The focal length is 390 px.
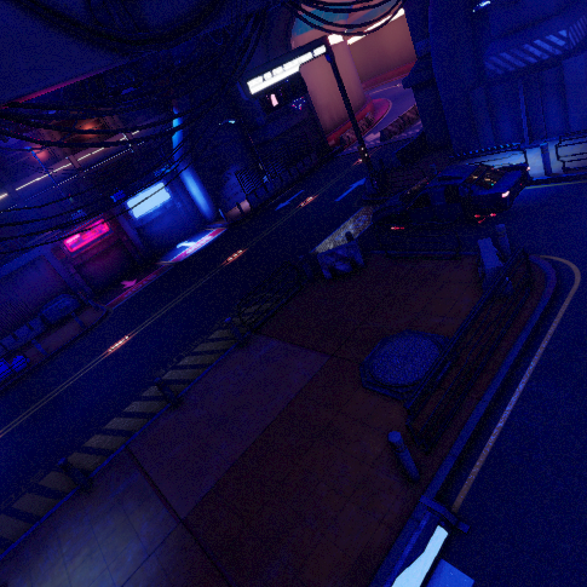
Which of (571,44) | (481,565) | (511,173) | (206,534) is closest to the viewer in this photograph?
(481,565)

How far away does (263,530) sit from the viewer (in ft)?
22.7

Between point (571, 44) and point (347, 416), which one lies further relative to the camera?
point (571, 44)

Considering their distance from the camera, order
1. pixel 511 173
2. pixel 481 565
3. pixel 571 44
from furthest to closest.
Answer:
pixel 571 44 → pixel 511 173 → pixel 481 565

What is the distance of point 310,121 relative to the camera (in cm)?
3237

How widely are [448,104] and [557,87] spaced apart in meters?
4.08

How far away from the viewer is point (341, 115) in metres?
36.2

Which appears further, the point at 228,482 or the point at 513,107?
the point at 513,107

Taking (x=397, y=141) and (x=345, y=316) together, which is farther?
(x=397, y=141)

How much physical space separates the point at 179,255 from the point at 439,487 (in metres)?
24.0

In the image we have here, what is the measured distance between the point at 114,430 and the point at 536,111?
1919 centimetres

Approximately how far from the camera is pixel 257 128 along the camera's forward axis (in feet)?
101

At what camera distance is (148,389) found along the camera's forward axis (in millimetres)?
13317

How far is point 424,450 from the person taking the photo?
669cm

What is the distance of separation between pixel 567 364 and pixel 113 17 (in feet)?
40.0

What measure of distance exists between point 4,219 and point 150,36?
27.1m

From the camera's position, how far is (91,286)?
28.0m

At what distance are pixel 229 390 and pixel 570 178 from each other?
41.5 ft

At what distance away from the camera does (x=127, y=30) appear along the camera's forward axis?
29.9ft

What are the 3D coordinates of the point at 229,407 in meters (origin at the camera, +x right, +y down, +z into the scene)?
(-1.70, 3.00, 10.23)

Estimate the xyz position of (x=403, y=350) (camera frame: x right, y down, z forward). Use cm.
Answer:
(254, 131, 901)

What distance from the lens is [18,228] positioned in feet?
96.7

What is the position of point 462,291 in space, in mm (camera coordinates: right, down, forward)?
(4361, -65, 10049)
